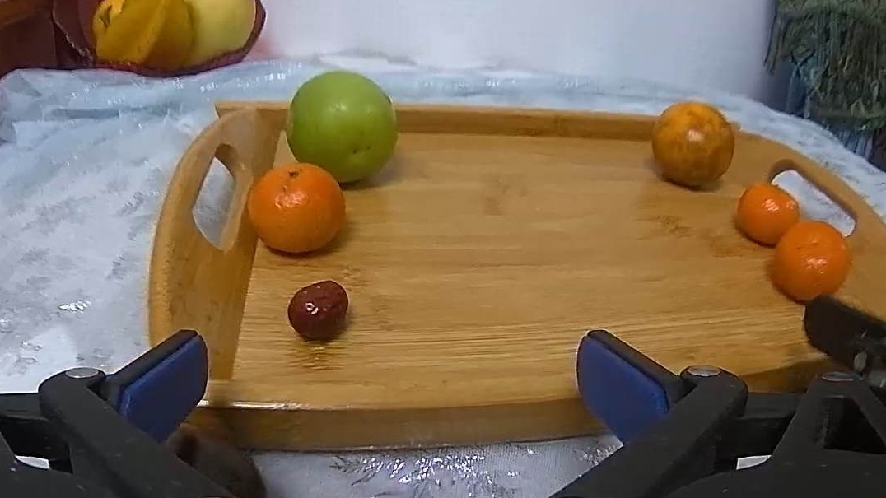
**Question:** For a product photo, which of the mandarin at column 296, row 208 or the red date would need the bigger light tent?
**Answer:** The mandarin.

**Question:** If the gripper ignored the item closer to the image's top edge, which of the green apple or the mandarin at column 296, row 208 would it pick?
**Answer:** The mandarin.

**Question:** Rotate this image 180 degrees: would the red date then appear higher than the green apple?
**Answer:** Yes.

**Question:** If someone subtracted the length of the red date from the length of the mandarin at column 296, row 208 and got a positive number, did they make an error?
**Answer:** No.

